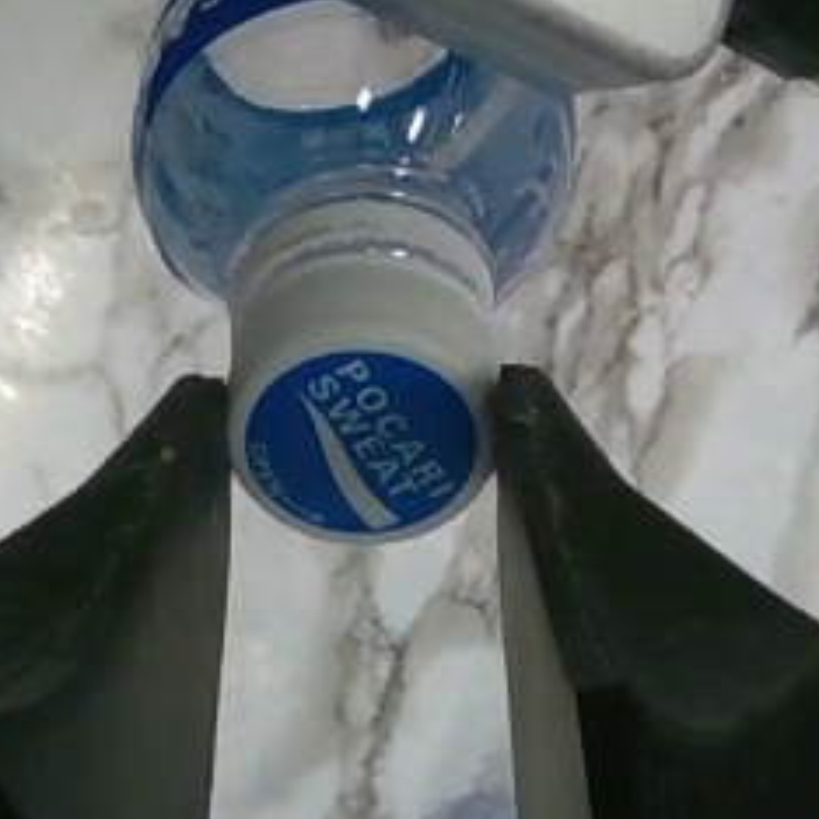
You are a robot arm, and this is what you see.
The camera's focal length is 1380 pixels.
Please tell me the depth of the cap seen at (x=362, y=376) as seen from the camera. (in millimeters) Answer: approximately 136 mm
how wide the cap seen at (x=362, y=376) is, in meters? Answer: approximately 0.026 m
